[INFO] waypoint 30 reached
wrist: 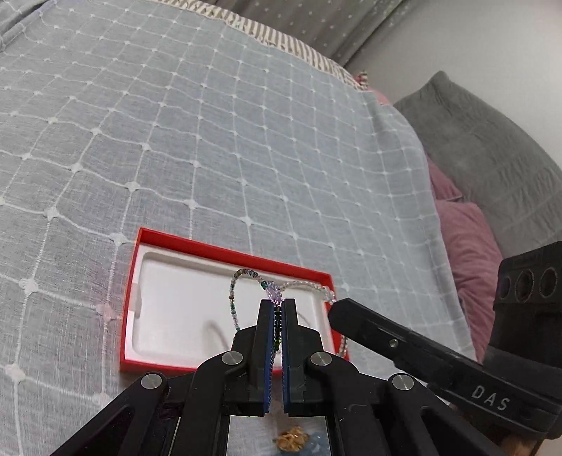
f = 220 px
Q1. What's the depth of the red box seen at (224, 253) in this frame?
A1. 19.5 cm from the camera.

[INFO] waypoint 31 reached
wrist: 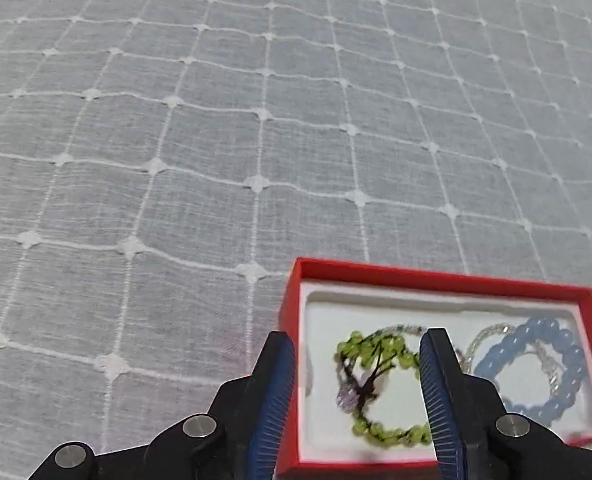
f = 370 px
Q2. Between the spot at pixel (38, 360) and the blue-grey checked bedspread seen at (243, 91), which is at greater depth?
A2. I think the blue-grey checked bedspread seen at (243, 91).

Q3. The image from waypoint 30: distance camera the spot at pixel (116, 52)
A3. Somewhere near 34.4 cm.

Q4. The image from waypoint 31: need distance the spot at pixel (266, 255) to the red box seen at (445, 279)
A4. 10.6 cm or so.

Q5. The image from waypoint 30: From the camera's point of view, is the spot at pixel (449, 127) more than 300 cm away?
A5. No.

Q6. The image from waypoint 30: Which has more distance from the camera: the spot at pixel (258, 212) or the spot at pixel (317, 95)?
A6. That's the spot at pixel (317, 95).

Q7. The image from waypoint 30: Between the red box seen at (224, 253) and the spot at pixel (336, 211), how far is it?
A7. Around 31.9 cm, point to point.

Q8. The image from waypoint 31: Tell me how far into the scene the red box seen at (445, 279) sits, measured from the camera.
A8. The red box seen at (445, 279) sits about 20.7 cm away.

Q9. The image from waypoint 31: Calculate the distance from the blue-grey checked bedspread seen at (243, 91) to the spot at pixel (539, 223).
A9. Roughly 27.3 cm in a straight line.

